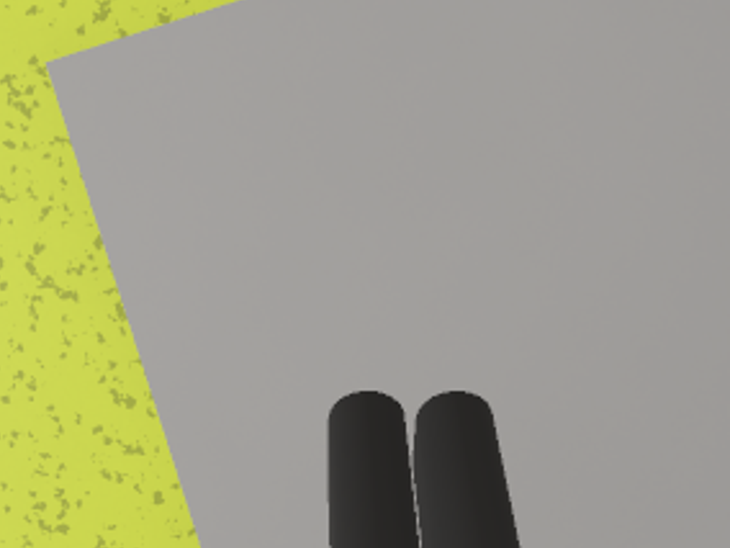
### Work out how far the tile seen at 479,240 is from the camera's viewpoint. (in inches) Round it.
6

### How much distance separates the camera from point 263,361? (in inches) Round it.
6

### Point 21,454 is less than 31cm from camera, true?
Yes.

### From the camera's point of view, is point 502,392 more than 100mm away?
Yes.

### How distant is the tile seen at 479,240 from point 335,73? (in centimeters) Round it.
3

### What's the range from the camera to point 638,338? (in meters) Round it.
0.16

